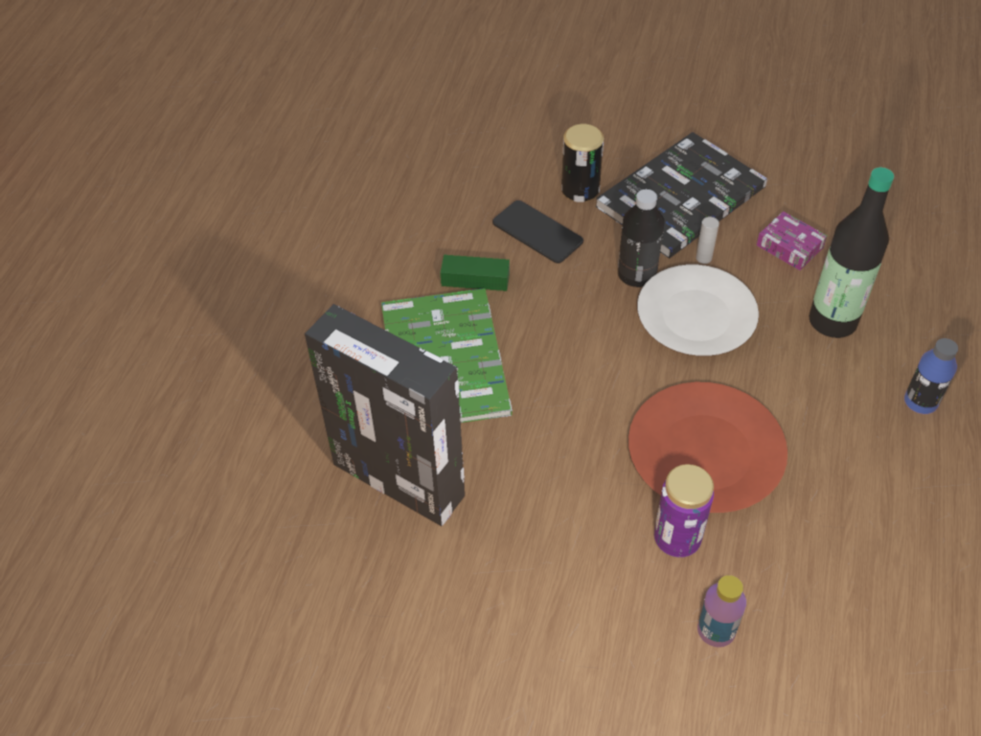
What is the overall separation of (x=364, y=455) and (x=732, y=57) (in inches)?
45.40

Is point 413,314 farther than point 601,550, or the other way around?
point 413,314

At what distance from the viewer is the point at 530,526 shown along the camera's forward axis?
1564 millimetres

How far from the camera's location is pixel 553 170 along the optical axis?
200.3 cm

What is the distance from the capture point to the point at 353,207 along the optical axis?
6.408 feet

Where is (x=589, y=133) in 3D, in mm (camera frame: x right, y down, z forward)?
(163, -385, 1877)

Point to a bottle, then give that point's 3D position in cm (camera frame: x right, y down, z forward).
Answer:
[721, 611], at (28.0, 29.5, 138.5)

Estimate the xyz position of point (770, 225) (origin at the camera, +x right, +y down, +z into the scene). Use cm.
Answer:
(45.9, -23.3, 187.1)

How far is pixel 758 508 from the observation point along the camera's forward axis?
62.04 inches

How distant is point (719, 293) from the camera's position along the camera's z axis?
5.941 ft

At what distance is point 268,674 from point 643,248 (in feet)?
2.730

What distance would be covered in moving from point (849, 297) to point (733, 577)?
525 mm

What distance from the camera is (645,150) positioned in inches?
79.94

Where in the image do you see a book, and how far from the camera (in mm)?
[686, 189], 1940 mm

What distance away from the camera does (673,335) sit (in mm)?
1758

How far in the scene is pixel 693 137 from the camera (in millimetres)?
2021

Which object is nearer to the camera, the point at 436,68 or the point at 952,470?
the point at 952,470

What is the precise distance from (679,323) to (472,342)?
324 millimetres

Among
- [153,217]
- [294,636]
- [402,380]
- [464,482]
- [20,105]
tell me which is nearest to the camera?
[402,380]
